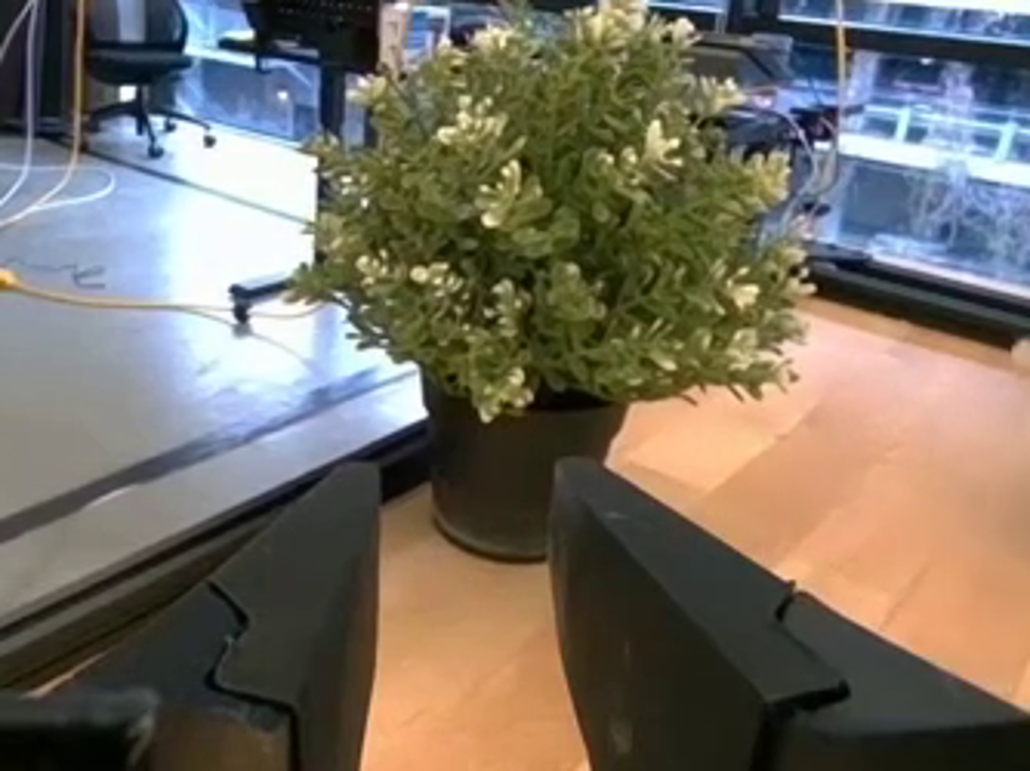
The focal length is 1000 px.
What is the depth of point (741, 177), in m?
0.34
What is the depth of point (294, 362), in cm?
256.4
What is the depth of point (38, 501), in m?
1.92
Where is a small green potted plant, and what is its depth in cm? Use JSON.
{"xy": [550, 260], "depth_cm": 32.4}
